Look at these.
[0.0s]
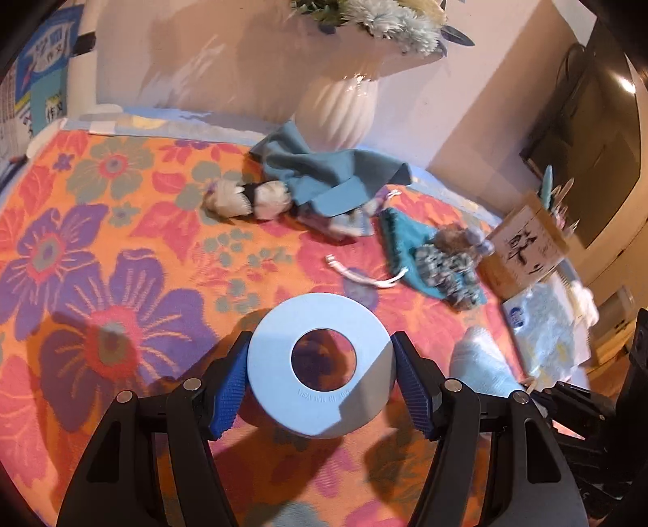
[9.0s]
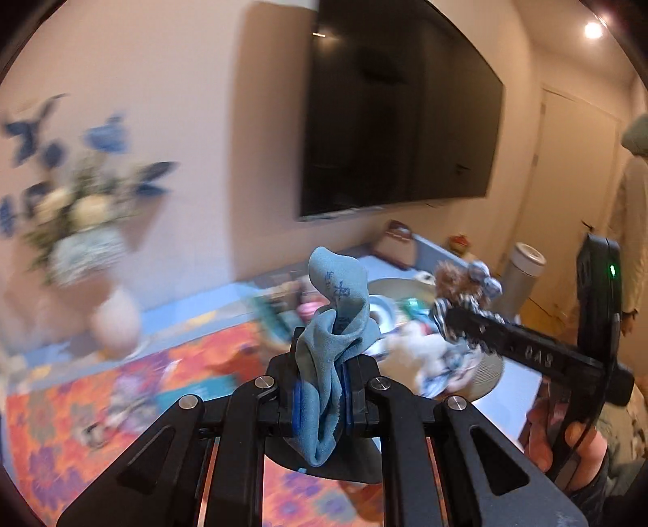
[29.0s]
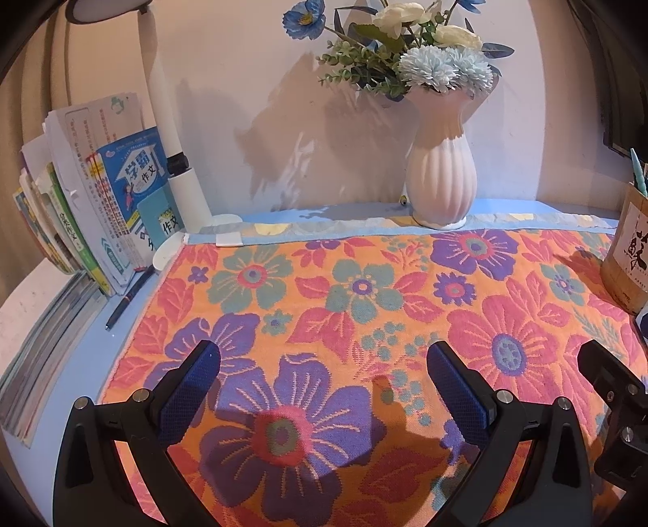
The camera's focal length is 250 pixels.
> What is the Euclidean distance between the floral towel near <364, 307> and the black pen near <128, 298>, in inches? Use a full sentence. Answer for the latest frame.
Between the floral towel near <364, 307> and the black pen near <128, 298>, the distance is 12.1 inches.
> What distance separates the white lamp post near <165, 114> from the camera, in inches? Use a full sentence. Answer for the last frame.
The camera sees the white lamp post near <165, 114> at a depth of 9.9 inches.
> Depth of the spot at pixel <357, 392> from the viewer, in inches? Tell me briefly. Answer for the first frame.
The depth of the spot at pixel <357, 392> is 3.7 inches.
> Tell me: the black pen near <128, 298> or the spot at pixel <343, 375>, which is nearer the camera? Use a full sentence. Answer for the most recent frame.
Between the spot at pixel <343, 375> and the black pen near <128, 298>, the nearer to the camera turns out to be the spot at pixel <343, 375>.
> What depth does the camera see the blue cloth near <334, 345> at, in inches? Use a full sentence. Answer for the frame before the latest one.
Seen from the camera, the blue cloth near <334, 345> lies at a depth of 3.6 inches.
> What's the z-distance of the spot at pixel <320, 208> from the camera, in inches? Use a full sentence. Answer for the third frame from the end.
The distance from the camera to the spot at pixel <320, 208> is 6.7 inches.
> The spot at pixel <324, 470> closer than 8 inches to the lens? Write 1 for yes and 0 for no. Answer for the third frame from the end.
1
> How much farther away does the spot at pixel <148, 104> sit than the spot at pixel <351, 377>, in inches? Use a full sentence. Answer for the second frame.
Depth-wise, the spot at pixel <148, 104> exceeds the spot at pixel <351, 377> by 6.0 inches.
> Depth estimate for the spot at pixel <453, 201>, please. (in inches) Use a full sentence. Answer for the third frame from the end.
The camera is separated from the spot at pixel <453, 201> by 15.0 inches.
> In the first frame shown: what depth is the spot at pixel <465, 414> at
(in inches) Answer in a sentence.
The distance from the camera to the spot at pixel <465, 414> comes out to 2.2 inches.
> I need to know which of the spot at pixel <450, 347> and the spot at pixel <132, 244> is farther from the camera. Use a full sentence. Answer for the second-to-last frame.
From the camera's viewpoint, the farther of the spot at pixel <450, 347> and the spot at pixel <132, 244> is the spot at pixel <132, 244>.
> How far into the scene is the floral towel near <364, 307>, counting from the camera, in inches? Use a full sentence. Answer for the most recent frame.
The distance from the camera to the floral towel near <364, 307> is 7.7 inches.
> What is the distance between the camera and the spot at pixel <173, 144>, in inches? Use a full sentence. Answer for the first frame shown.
In camera coordinates, the spot at pixel <173, 144> has a depth of 7.6 inches.
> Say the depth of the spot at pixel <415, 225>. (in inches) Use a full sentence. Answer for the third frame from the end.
The spot at pixel <415, 225> has a depth from the camera of 8.9 inches.
